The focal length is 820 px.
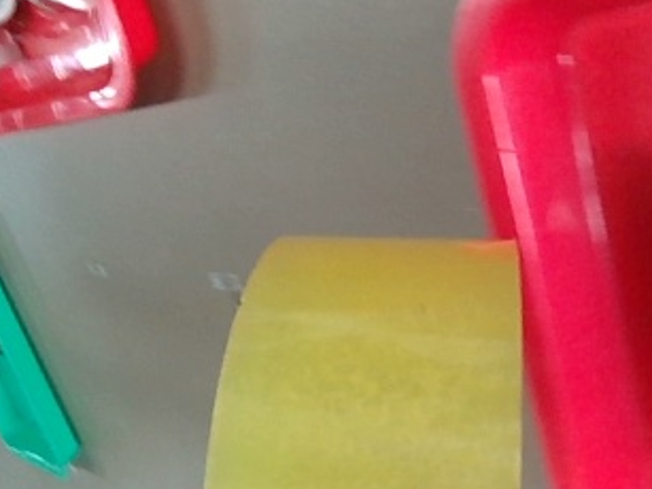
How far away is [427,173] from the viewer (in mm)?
339

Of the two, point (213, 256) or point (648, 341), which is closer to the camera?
point (648, 341)

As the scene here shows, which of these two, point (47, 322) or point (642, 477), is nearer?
point (642, 477)

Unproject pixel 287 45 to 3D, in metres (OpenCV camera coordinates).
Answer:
(-0.016, -0.087, 0.380)

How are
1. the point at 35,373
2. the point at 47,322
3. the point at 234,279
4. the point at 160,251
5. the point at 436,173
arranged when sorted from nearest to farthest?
the point at 436,173 < the point at 234,279 < the point at 160,251 < the point at 47,322 < the point at 35,373

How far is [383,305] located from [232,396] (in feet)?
0.09

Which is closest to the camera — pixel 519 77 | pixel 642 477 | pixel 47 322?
pixel 519 77

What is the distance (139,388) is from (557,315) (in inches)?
20.95

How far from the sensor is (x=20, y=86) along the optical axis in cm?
61.1

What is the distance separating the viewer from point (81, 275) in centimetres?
73.2

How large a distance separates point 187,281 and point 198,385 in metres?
0.10

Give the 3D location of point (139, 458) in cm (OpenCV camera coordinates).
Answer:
(-18.5, 21.4, 83.2)

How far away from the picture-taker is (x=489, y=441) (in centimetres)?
11.9

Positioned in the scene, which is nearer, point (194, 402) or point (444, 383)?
point (444, 383)

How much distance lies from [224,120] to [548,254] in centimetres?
22.8

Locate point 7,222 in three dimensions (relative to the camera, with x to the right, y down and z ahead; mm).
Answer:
(-303, -19, 840)

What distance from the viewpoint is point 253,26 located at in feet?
1.30

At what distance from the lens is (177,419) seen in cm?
69.4

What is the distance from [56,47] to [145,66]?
0.11 metres

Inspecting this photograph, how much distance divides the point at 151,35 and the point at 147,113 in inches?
2.63

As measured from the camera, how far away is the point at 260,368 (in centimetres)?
13.2

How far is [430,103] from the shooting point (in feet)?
1.06

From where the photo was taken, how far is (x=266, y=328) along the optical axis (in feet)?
0.45
